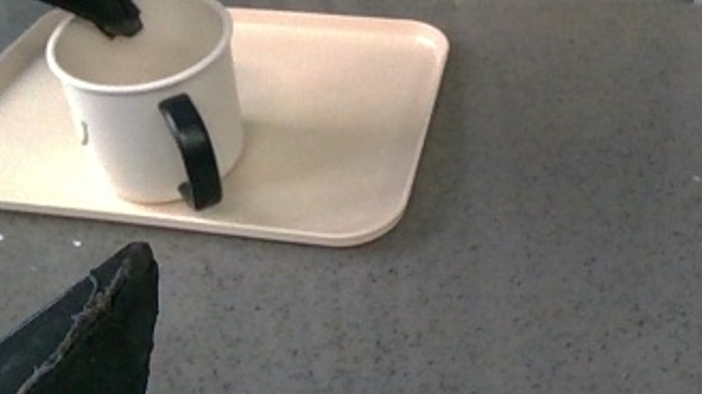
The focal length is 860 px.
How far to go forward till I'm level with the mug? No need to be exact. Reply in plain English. Approx. 29cm.
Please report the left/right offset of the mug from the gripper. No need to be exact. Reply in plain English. Maybe 15cm left.
